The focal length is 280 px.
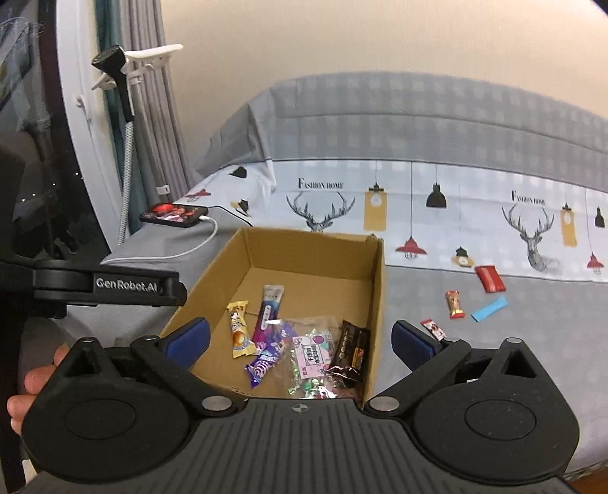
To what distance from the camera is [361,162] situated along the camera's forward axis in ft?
2.360

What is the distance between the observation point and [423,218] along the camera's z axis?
68.7cm

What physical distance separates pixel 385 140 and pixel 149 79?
0.854 m

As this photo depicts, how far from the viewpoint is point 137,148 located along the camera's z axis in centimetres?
78.1

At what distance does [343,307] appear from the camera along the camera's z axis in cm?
49.7

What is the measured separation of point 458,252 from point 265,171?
555 mm

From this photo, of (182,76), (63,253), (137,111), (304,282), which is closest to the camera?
(304,282)

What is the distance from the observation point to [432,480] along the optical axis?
33mm

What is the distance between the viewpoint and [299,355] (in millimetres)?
384

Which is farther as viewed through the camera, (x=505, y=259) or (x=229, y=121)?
(x=229, y=121)

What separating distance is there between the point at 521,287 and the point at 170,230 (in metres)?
0.760

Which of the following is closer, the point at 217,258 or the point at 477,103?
the point at 217,258

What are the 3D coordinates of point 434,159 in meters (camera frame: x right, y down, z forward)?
(0.347, -0.250, 0.660)

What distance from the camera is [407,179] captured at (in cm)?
69.1

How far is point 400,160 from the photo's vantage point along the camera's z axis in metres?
0.688

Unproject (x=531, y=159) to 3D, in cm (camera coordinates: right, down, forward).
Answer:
(63.9, -26.6, 56.7)

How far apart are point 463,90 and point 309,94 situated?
429mm

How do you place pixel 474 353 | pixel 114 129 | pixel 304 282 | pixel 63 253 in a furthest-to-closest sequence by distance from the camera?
pixel 63 253 > pixel 114 129 > pixel 304 282 > pixel 474 353

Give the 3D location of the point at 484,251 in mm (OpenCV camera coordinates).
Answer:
(459, -6, 612)

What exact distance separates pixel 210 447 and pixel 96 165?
124.5cm

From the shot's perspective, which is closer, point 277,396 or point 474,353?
point 474,353

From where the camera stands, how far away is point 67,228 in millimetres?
1878

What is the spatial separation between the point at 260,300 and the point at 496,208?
0.638m
